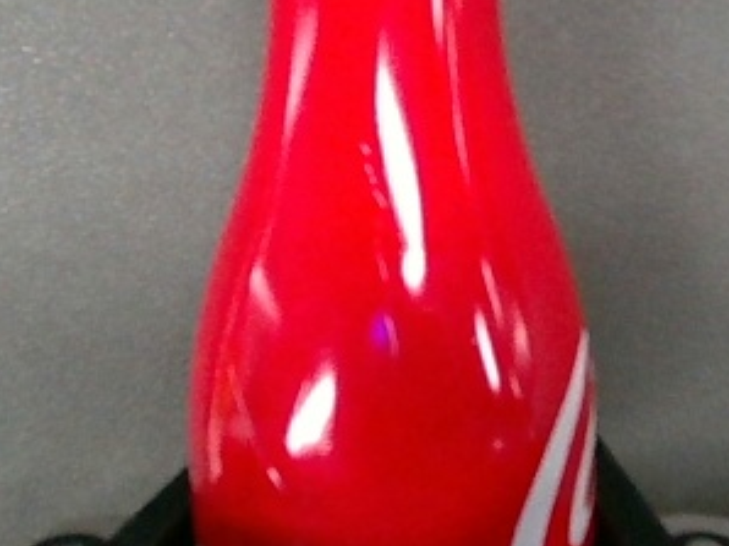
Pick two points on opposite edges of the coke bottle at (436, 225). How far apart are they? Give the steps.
True size ≈ 3.9 cm
Endpoints: (228, 225), (554, 225)
Size in pixels = 554 - 228 = 326 px
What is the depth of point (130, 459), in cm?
15.4
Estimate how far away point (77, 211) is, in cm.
14.9
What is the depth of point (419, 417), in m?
0.102
